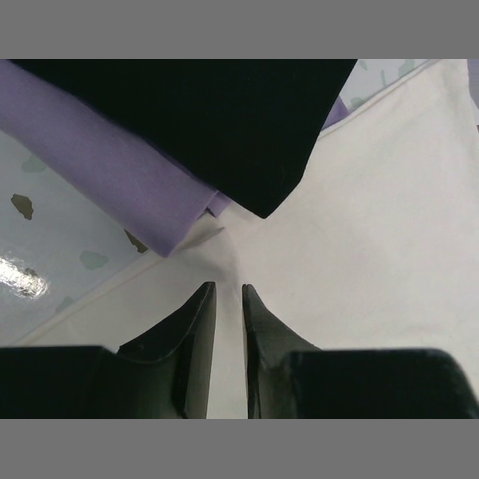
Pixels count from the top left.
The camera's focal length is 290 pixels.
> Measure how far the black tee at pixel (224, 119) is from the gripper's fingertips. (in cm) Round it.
8 cm
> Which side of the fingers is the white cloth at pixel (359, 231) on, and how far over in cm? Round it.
right 9 cm
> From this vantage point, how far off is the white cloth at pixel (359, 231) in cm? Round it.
21 cm
